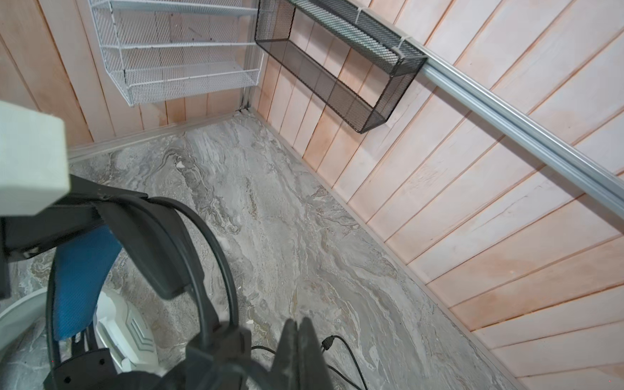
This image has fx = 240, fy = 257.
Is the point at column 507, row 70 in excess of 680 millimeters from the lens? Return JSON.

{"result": false}

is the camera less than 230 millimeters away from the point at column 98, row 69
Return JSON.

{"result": false}

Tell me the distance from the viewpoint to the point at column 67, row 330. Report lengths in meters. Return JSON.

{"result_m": 0.179}

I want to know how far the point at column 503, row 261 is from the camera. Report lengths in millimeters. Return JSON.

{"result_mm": 521}

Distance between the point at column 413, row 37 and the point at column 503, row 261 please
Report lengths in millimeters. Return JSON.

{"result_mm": 463}

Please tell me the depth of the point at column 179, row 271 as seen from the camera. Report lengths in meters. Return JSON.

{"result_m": 0.142}

